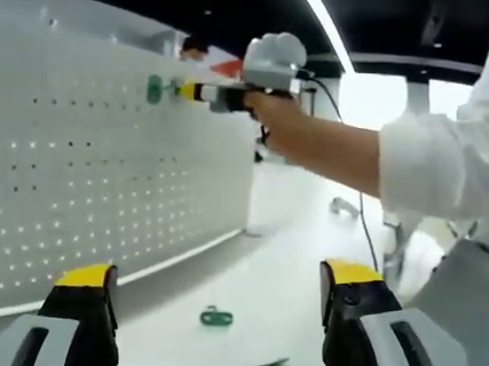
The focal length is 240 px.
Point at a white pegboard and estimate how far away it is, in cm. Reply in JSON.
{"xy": [63, 170], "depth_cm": 26.4}
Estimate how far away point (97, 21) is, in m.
2.442
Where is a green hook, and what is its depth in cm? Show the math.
Pixel: (155, 87)
Opposite edges: (155, 74), (155, 103)
Apparent size = 103 - 74 = 29 px
Actual size ≈ 4.5 cm
Distance from the camera = focal length × actual size / apparent size = 240 × 4.5 / 29 = 37.2 cm
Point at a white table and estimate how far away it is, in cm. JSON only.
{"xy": [280, 249], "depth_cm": 51.4}
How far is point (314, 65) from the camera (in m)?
5.113
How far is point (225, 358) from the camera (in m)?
0.209
